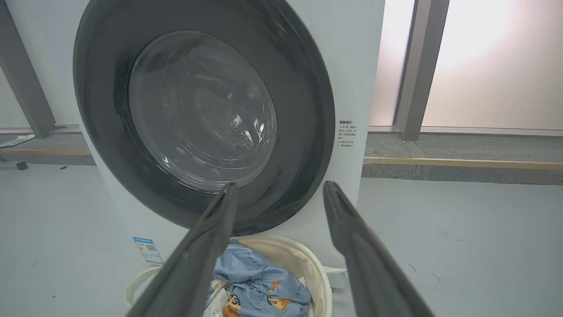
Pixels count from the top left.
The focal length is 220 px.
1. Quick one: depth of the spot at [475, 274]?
Its depth is about 59.6cm.
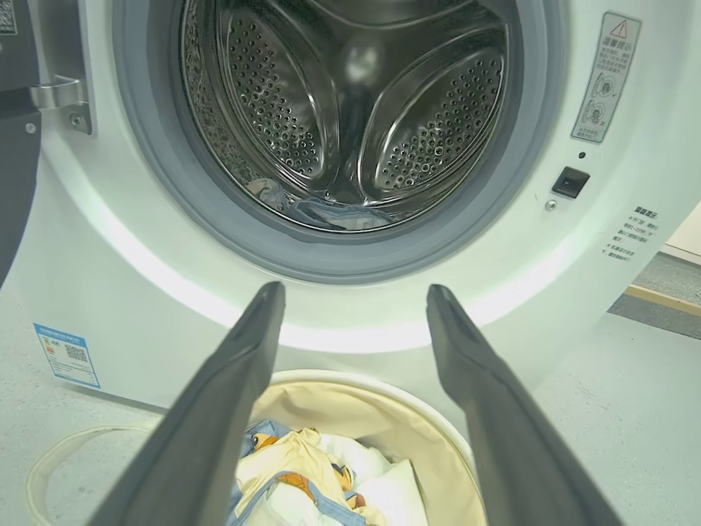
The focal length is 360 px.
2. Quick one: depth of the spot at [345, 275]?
Its depth is about 35.7cm.
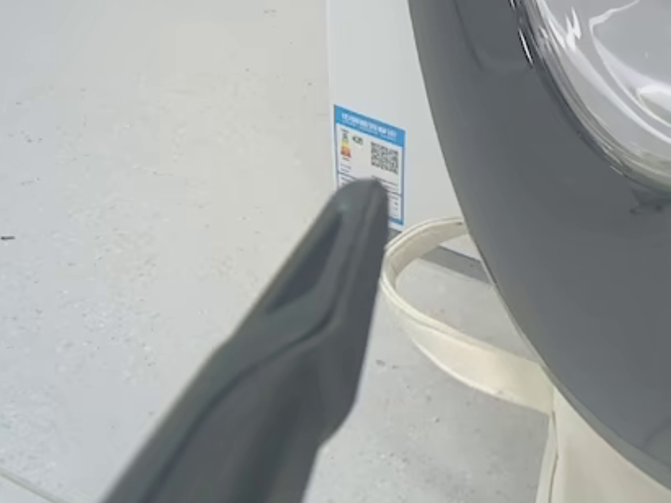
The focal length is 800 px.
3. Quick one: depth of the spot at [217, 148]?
Its depth is about 87.0cm.
